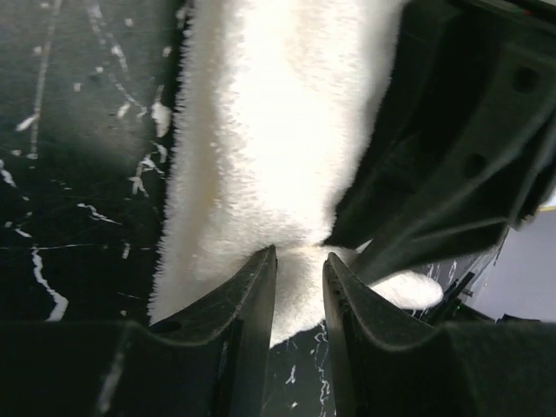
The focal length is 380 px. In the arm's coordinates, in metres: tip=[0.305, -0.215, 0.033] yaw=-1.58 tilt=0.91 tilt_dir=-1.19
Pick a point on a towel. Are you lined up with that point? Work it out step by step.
Towel: pixel (288, 58)
Going straight down, the gripper lands at: (276, 248)
Error right in the image ≈ 0.011 m
Error up in the image ≈ 0.072 m
Image right, in the arm's axes = (cos(yaw), sin(yaw)) = (cos(-1.58), sin(-1.58)) = (-0.009, -1.000)
Image up, in the arm's axes = (-sin(yaw), cos(yaw)) = (1.000, -0.009)
Move = error right * image right + error up * image up = 0.011 * (-0.009, -1.000) + 0.072 * (1.000, -0.009) = (0.072, -0.012) m
Goal = tip + move = (0.305, -0.215) + (0.072, -0.012) = (0.377, -0.227) m
Distance to move = sqrt(0.072^2 + (-0.012)^2) = 0.073 m
Lined up (within 0.02 m)? 0.073 >= 0.02, so no
